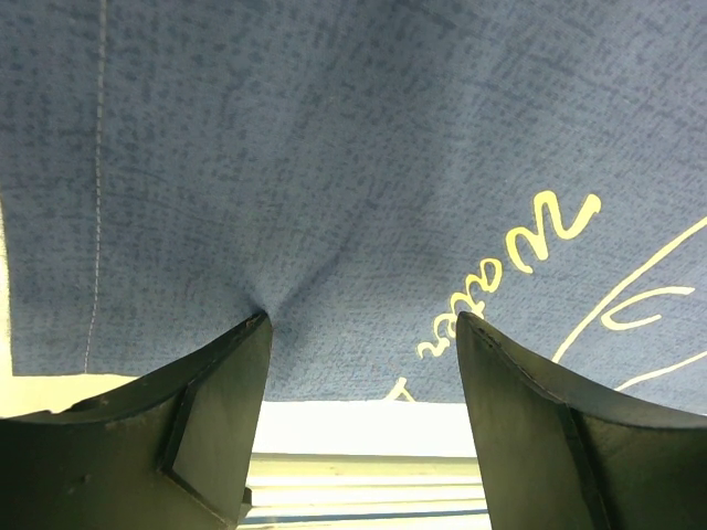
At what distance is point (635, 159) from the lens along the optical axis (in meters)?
0.125

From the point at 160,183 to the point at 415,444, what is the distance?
0.686 feet

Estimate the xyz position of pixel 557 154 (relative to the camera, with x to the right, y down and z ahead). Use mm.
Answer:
(55, -31, 119)

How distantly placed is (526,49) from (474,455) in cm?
26.1

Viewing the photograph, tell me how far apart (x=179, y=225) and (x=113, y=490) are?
6.8 cm

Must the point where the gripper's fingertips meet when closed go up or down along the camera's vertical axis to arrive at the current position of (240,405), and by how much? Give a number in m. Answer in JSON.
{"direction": "down", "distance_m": 0.017}

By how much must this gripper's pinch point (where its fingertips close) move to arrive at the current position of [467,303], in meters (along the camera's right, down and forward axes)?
(0.039, -0.005, 0.011)

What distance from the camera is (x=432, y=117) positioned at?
0.341 feet

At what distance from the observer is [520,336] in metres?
0.184

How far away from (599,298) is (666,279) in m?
0.028

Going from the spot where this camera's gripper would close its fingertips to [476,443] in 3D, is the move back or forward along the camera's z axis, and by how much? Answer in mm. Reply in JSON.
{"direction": "back", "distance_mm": 28}

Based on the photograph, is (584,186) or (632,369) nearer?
(584,186)

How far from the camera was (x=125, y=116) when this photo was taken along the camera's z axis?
3.55 inches

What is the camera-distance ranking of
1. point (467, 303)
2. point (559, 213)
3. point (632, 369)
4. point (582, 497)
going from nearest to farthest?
point (582, 497) → point (559, 213) → point (467, 303) → point (632, 369)

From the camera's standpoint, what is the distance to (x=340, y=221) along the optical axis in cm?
12.1

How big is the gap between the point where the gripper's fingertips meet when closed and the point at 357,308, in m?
0.005

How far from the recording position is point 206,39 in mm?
83

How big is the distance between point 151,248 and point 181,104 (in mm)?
43

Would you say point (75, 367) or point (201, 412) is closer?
point (201, 412)

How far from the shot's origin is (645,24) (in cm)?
9.7

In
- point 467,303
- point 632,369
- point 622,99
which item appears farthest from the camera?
point 632,369

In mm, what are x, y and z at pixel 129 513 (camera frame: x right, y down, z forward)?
(-35, 38, 66)

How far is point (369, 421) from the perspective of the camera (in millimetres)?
218

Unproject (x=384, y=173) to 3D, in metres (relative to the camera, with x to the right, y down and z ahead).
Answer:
(0.007, -0.024, 0.113)

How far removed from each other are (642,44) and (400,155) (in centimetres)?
6.2

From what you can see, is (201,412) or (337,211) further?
(337,211)

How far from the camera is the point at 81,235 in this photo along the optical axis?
0.357ft
